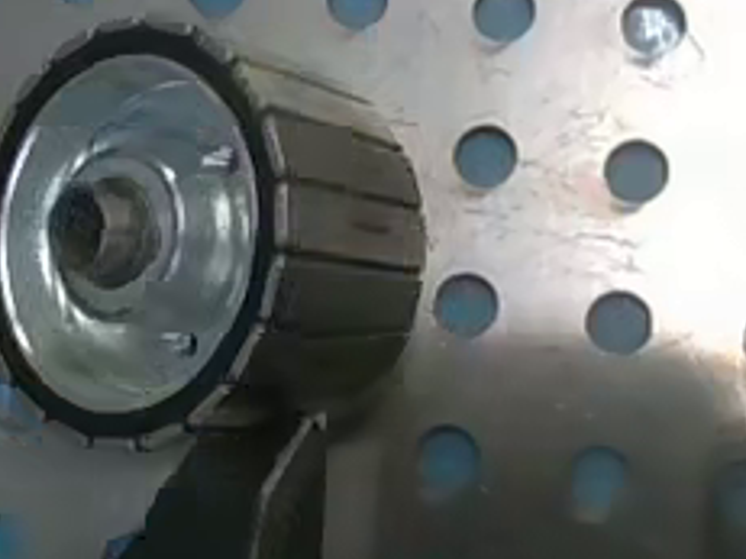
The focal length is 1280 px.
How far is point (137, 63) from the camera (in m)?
0.105
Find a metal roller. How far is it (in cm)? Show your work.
Position in the image: (198, 211)
Opposite edges: (200, 33), (200, 428)
Span in pixels = 428 - 33 = 395 px
Actual span ≈ 3.2 cm
Distance from the camera = focal length × actual span / span in pixels = 1280 × 3.2 / 395 = 10.4 cm
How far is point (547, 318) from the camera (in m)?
0.126
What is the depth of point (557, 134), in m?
0.129
